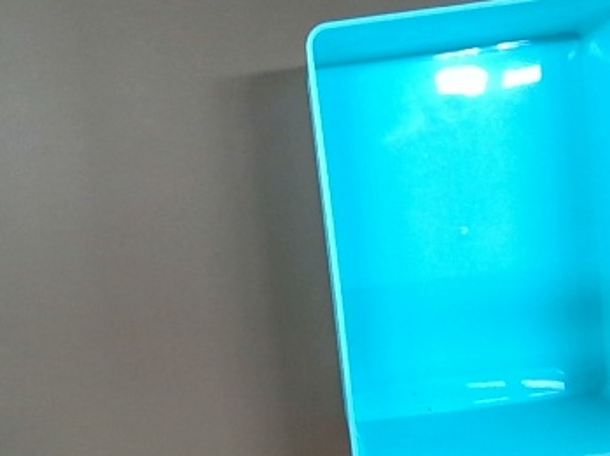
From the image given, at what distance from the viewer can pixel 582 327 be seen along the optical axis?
581 millimetres

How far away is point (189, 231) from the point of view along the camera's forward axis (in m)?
0.55

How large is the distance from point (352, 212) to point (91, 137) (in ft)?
0.72

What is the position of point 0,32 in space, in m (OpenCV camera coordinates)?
(-0.244, -0.158, 0.524)

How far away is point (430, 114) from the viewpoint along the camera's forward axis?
0.56 m

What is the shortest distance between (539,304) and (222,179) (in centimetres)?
27.9

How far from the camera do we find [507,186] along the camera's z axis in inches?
22.37

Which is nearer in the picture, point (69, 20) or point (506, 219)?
point (69, 20)

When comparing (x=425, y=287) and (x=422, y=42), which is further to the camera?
(x=425, y=287)

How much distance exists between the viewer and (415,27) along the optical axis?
48.4cm

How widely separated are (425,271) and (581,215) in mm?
133

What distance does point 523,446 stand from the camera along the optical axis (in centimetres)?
50.5

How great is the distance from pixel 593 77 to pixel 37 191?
45.1 centimetres

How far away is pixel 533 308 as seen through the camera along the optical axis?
1.890 feet

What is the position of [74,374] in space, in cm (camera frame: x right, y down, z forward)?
(-19.3, 12.3, 54.5)

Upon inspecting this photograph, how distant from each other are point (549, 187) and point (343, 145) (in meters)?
0.17

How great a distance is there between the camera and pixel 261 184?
55.0 cm

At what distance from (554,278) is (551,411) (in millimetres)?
107

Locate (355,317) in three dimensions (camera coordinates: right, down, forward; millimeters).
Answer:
(40, 74, 563)

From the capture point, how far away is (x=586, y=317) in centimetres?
58.1
